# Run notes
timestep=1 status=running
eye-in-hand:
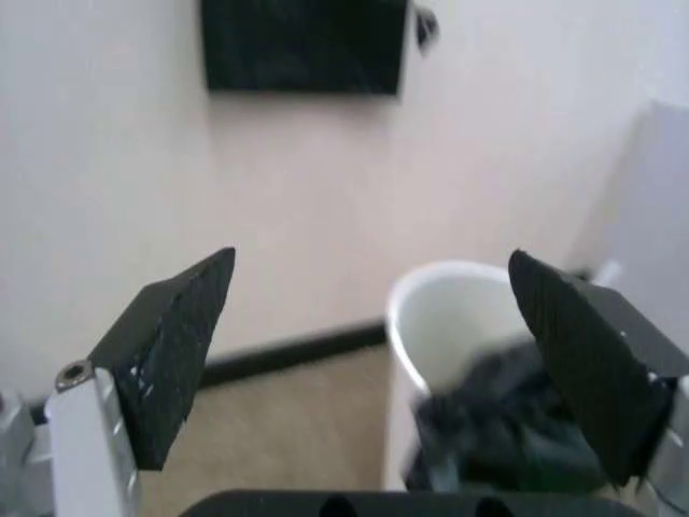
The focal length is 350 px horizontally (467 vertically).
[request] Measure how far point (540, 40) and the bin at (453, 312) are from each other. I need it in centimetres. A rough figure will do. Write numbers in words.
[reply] forty-nine centimetres
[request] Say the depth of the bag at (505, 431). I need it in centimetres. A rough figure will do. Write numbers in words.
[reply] twenty-eight centimetres
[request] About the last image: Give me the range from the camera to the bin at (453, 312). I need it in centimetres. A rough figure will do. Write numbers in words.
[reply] fifty-one centimetres
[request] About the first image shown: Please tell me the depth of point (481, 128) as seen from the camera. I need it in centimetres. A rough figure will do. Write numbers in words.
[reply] seventy-one centimetres
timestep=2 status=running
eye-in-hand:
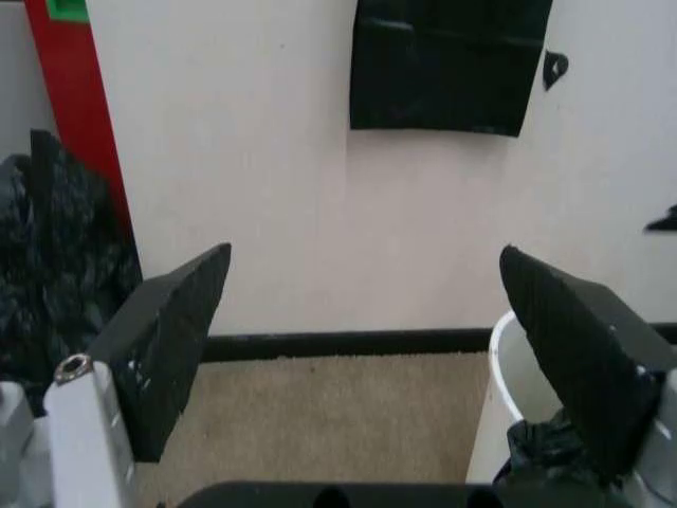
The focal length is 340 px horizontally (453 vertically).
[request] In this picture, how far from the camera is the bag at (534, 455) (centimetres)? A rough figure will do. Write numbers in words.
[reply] thirty-four centimetres
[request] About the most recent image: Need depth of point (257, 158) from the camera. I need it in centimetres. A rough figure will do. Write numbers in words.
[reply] sixty centimetres
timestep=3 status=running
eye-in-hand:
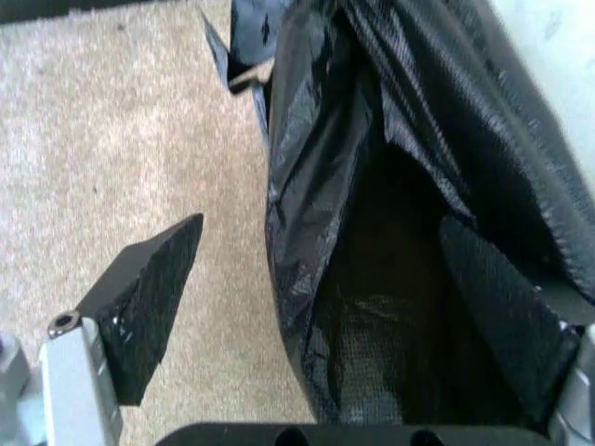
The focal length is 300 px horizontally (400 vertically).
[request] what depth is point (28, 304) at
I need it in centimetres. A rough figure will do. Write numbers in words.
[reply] thirty-seven centimetres
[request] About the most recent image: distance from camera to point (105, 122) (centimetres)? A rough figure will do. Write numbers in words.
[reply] forty-three centimetres
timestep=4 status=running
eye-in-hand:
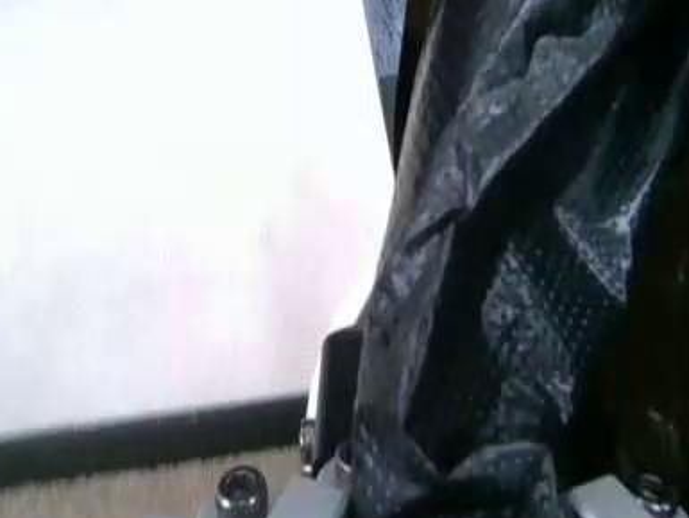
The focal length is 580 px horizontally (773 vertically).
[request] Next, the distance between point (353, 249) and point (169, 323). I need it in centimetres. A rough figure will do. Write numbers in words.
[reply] seventeen centimetres
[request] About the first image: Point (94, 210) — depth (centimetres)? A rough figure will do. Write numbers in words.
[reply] forty-nine centimetres
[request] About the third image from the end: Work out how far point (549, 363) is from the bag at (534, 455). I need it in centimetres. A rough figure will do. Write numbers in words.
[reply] thirty centimetres
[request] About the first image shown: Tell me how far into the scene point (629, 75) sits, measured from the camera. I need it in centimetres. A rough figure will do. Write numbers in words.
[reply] eighty-three centimetres
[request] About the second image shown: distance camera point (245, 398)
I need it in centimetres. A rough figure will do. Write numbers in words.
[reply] seventy-two centimetres
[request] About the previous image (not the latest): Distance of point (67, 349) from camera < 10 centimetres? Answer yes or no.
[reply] yes
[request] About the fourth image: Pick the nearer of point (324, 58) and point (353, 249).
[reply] point (324, 58)
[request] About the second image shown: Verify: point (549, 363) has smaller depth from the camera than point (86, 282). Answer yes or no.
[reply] yes
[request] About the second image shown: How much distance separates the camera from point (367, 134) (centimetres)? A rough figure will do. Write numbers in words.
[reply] sixty-one centimetres
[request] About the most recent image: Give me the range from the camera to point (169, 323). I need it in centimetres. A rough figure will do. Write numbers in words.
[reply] fifty centimetres
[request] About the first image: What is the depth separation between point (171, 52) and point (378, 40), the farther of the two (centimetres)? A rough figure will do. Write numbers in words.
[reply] eight centimetres
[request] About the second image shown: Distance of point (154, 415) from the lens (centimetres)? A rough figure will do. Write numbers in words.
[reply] eight centimetres
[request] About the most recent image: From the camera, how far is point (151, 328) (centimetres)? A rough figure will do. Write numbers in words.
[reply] fifty centimetres
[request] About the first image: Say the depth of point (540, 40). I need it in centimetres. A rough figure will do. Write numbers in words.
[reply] seventy centimetres
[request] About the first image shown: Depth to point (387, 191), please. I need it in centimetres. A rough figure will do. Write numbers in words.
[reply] sixty-eight centimetres
